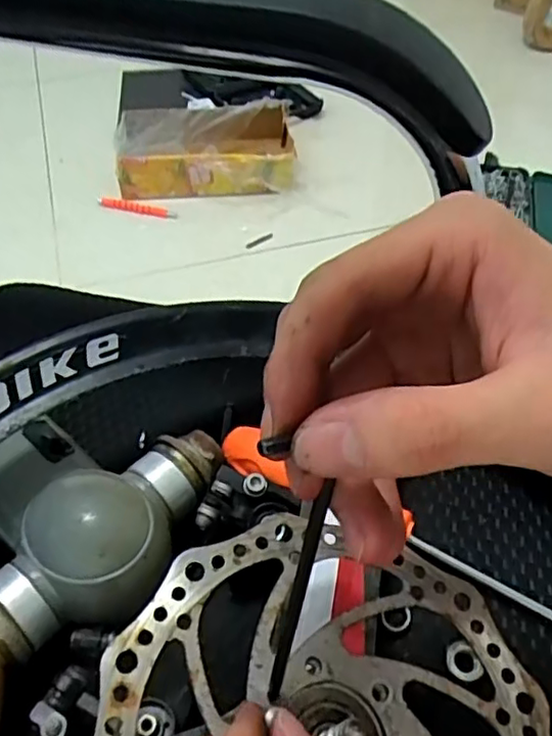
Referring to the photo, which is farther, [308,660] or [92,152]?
[92,152]

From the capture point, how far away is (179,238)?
1252 mm

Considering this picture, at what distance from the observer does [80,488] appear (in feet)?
1.010

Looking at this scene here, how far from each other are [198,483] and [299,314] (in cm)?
18.5

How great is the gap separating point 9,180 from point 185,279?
497 millimetres

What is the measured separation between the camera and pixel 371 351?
19.0 centimetres

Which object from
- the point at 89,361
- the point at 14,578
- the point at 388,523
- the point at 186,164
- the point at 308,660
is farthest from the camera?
the point at 186,164

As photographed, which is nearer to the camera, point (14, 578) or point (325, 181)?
point (14, 578)

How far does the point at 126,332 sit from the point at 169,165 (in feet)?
3.129

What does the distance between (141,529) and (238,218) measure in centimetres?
102.9

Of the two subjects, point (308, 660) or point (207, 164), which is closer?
point (308, 660)

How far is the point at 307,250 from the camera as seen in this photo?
3.892 feet

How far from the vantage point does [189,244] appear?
1262mm

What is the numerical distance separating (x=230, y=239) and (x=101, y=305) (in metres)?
0.837

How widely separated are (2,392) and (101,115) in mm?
1140

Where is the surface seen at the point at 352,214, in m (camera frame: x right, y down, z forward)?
(0.148, -0.299, 1.239)

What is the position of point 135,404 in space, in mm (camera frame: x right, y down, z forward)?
(-87, 22, 394)

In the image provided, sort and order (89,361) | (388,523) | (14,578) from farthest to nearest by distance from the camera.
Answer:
1. (89,361)
2. (14,578)
3. (388,523)

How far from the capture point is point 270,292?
121.5 cm

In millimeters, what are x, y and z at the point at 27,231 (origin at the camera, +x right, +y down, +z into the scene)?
(-507, -278, 1285)

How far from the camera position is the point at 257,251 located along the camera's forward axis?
1156mm

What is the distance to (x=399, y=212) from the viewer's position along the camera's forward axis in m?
1.229

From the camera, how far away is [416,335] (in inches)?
7.44
